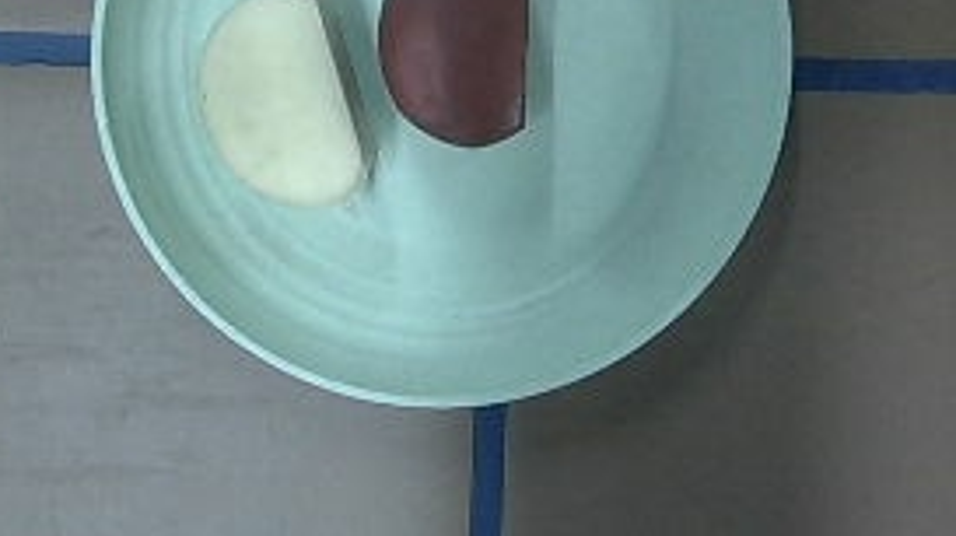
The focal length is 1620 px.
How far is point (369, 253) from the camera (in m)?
0.489
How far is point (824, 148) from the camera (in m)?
0.488
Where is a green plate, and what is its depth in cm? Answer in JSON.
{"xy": [485, 275], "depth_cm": 48.9}
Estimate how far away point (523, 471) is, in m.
0.497
